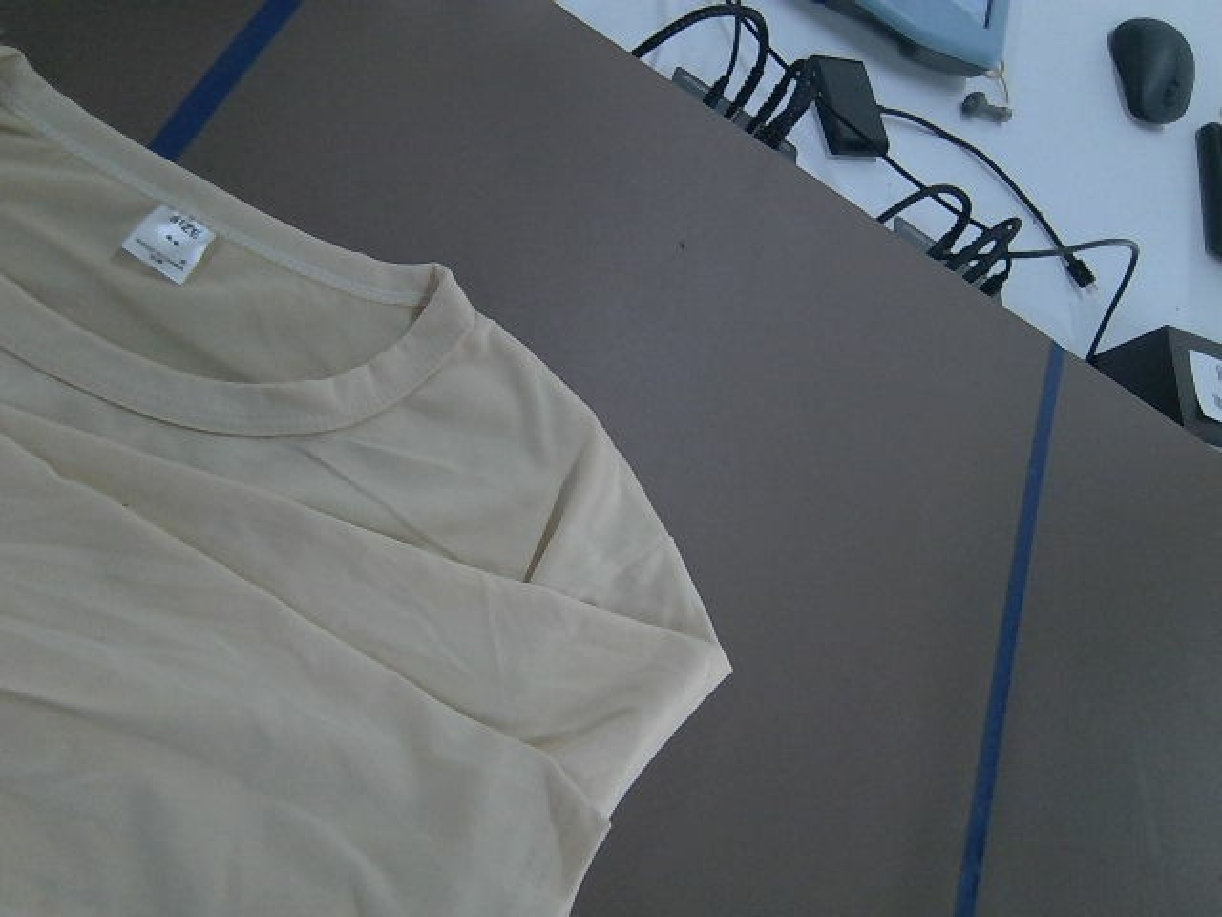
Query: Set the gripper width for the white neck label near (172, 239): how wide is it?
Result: 2.2 cm
